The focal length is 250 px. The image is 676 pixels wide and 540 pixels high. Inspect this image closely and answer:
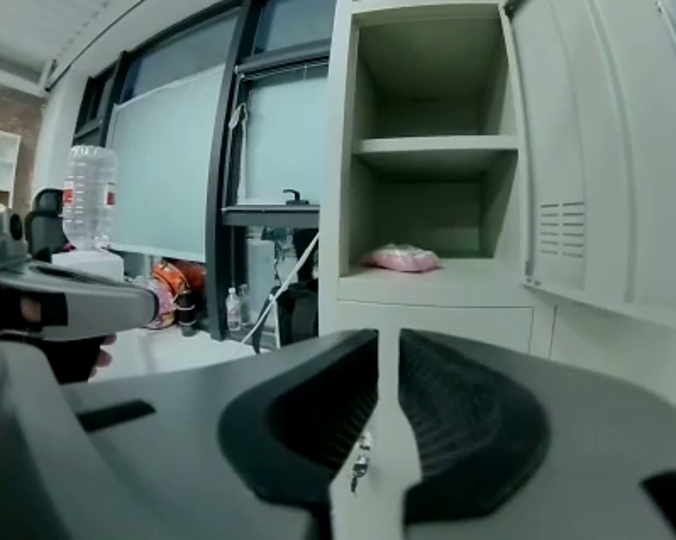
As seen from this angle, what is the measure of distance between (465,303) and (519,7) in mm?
430

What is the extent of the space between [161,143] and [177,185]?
1.315 feet

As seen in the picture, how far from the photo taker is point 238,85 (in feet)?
3.814

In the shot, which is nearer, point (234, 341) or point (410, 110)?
point (410, 110)

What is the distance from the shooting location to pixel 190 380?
0.070m

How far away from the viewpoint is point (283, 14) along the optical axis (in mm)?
1116

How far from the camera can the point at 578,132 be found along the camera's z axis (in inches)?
6.23

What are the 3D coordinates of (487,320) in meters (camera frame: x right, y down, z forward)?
(0.186, 0.073, 0.298)

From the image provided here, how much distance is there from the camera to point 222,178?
1.266 metres

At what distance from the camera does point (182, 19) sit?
1.323 m

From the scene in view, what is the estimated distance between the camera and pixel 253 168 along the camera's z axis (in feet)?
4.196

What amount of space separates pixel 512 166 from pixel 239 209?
1238 mm

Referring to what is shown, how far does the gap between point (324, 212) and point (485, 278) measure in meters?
0.244

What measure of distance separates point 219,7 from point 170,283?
192.0cm

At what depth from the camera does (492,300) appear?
0.956 feet

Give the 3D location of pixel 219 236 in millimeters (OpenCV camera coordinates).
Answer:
(-628, -157, 1327)

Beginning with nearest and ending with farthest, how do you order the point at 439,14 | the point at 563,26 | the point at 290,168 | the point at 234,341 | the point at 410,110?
1. the point at 563,26
2. the point at 439,14
3. the point at 410,110
4. the point at 290,168
5. the point at 234,341

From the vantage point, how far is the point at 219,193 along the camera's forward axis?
1272 millimetres

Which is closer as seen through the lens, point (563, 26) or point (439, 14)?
point (563, 26)

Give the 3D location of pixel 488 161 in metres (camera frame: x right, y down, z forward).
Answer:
(0.285, -0.198, 0.399)

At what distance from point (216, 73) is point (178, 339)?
1598 mm

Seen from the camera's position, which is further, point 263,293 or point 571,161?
point 263,293

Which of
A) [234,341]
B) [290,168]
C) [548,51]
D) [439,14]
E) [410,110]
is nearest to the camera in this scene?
[548,51]
